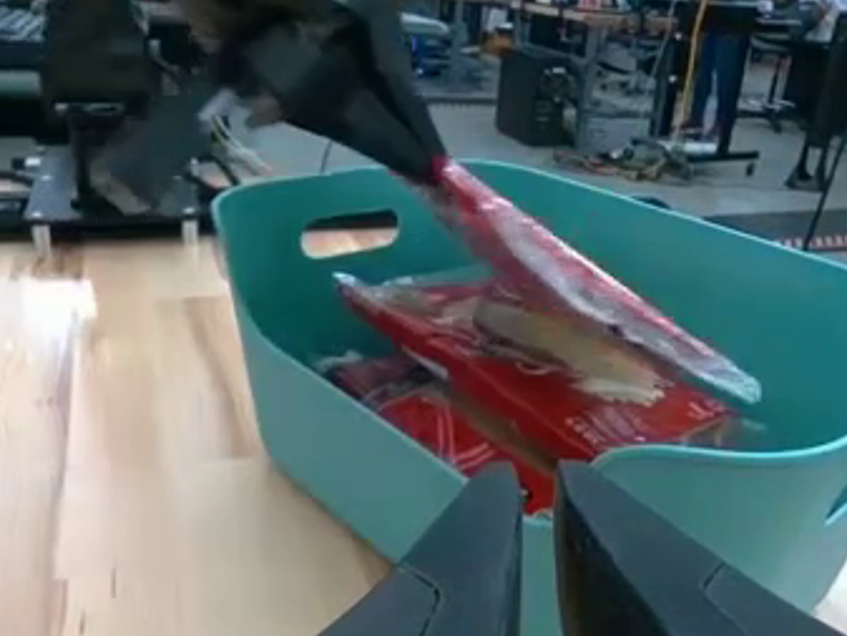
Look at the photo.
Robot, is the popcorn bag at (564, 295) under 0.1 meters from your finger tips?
No
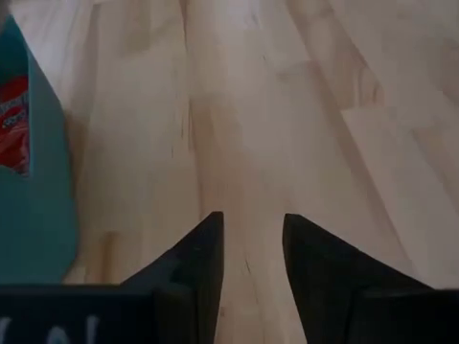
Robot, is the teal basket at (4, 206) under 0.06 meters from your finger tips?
No
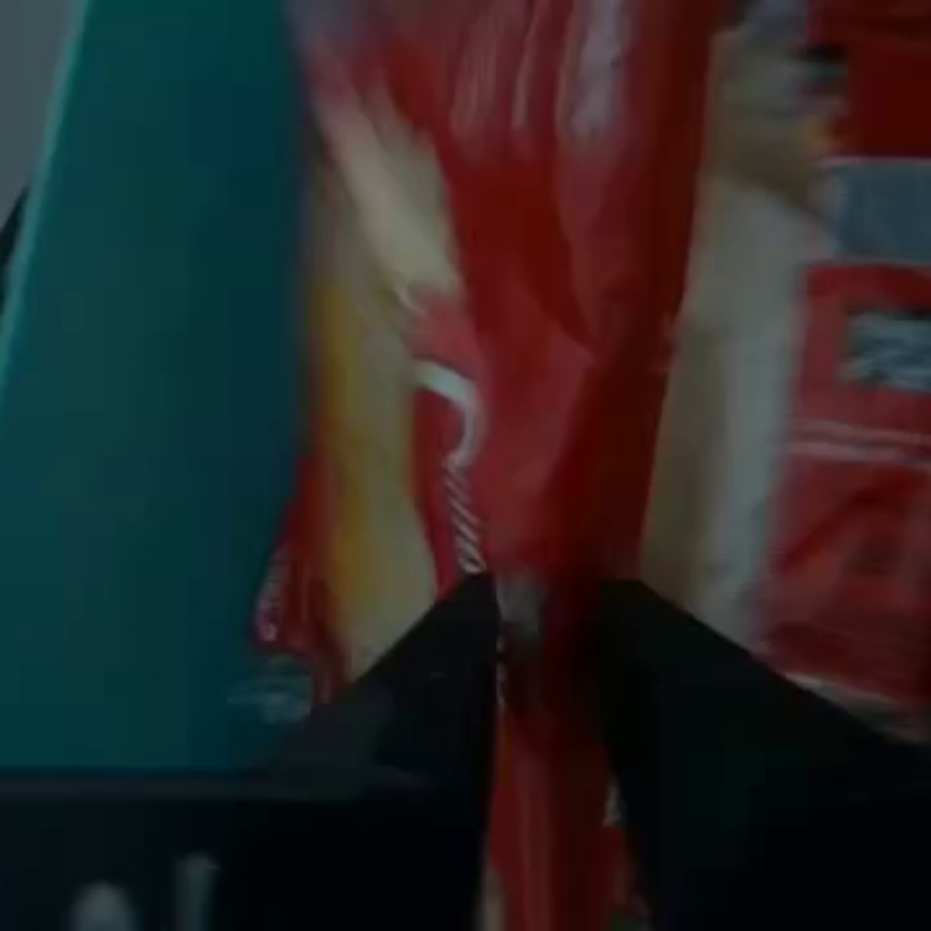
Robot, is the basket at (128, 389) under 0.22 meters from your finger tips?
Yes
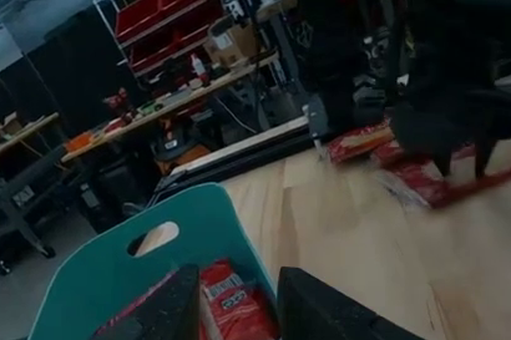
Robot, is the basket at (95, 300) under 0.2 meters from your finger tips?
No
